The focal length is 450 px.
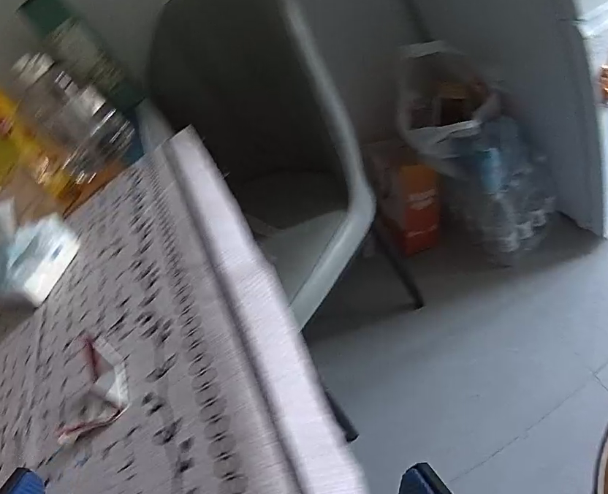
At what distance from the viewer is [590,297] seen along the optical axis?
3.023ft

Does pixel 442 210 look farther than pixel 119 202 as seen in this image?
Yes

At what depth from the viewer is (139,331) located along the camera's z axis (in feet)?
0.977

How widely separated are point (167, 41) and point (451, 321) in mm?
922

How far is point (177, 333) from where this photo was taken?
0.901 ft

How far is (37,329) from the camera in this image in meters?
0.384

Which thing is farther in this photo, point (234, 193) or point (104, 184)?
point (234, 193)

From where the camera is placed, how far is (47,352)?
1.122 ft

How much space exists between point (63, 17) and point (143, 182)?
580mm

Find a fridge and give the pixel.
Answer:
(607, 23)

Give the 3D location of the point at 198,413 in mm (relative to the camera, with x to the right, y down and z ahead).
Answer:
(-55, 87, 219)

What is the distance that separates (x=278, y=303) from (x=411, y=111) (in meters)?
0.931

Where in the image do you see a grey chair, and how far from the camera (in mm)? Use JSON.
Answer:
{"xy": [278, 132], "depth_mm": 902}

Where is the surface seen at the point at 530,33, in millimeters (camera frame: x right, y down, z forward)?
(499, -478, 801)

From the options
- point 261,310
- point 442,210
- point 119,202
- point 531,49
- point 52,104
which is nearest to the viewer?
point 261,310

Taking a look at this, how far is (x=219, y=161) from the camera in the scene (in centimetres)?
102.6

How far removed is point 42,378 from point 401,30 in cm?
117.9

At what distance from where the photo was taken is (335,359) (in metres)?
1.123

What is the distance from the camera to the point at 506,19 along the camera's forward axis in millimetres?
837
